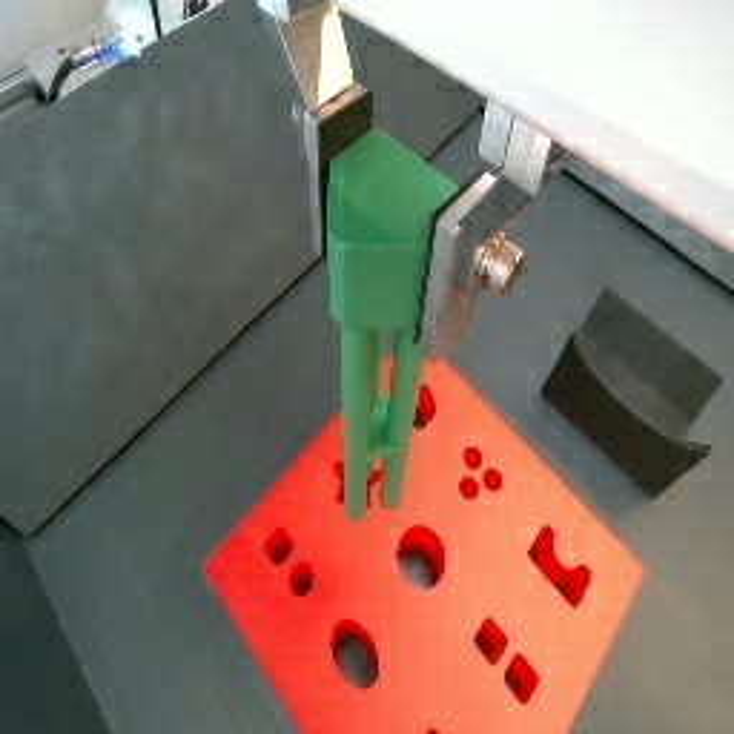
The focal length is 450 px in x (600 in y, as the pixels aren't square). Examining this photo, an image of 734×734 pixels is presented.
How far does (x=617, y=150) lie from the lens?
65 mm

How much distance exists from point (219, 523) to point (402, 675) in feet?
0.598

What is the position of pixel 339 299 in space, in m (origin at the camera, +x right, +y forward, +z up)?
(-0.006, 0.145, 0.017)

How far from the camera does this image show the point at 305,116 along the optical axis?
0.451ft

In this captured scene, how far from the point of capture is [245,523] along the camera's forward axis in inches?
13.25

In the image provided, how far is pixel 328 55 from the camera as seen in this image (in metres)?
0.137

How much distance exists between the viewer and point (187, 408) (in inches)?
16.94

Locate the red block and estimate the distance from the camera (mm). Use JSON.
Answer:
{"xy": [531, 589], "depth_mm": 319}

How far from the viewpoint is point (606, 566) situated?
12.80 inches

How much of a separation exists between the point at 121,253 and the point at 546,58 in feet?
1.319

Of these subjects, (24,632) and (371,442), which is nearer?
(371,442)

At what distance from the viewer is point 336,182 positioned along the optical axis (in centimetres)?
14.0

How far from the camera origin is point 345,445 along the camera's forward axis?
0.203m

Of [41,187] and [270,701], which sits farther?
[41,187]

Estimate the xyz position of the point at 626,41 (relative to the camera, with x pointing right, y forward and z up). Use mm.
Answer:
(39, 64, 36)

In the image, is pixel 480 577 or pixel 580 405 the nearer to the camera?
pixel 480 577

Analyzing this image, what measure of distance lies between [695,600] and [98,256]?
1.775 ft

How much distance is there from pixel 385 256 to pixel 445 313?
0.022 meters
